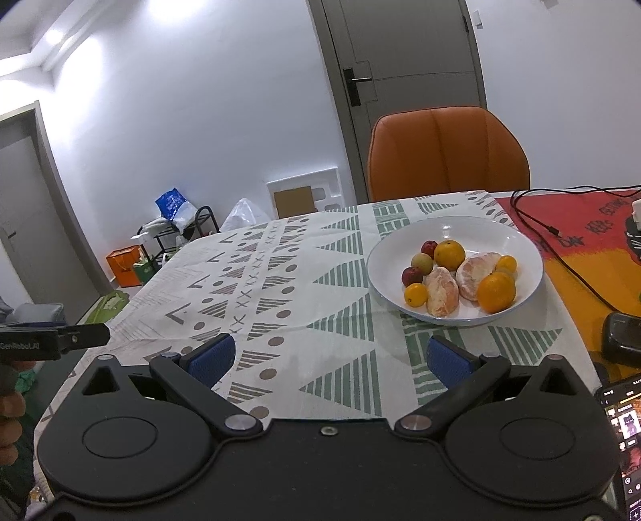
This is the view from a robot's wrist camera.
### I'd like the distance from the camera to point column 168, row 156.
About 1765 millimeters

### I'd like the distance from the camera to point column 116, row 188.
About 1919 millimeters

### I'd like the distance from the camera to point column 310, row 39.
About 1324 millimeters

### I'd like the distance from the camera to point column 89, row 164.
About 1819 millimeters

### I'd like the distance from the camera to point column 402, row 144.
About 740 millimeters

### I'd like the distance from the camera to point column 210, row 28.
About 1291 millimeters

